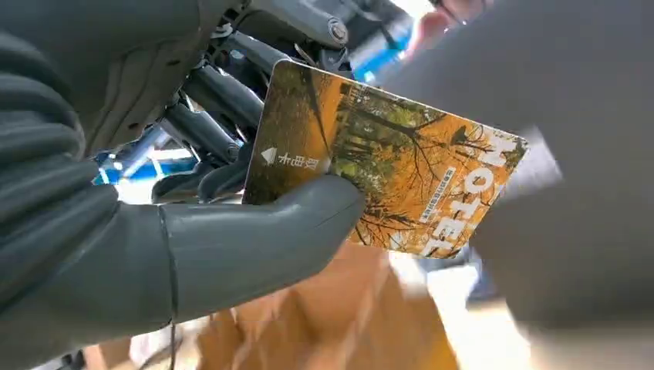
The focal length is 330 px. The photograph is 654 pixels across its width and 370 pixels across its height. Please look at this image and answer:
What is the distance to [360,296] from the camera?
0.242 m

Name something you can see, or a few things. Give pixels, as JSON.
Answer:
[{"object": "orange card", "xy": [386, 177]}]

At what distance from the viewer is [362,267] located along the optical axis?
0.781 ft

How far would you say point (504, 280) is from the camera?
258mm

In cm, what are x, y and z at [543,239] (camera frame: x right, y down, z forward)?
(14.5, 3.4, 23.0)

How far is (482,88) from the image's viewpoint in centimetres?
23.1

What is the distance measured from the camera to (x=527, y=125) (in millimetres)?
220

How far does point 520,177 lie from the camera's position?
22.7 cm

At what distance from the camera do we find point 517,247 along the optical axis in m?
0.242

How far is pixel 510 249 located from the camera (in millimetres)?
245
